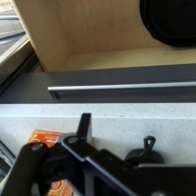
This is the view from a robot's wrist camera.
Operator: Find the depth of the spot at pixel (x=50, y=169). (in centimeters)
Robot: 11.2cm
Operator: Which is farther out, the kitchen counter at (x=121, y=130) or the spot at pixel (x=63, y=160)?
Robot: the kitchen counter at (x=121, y=130)
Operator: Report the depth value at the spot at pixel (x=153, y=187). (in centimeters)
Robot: 7.1cm
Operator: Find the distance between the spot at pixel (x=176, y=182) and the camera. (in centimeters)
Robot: 8.4cm
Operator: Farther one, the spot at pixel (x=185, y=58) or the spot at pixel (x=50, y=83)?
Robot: the spot at pixel (x=185, y=58)
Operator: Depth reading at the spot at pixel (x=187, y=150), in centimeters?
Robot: 38.2cm
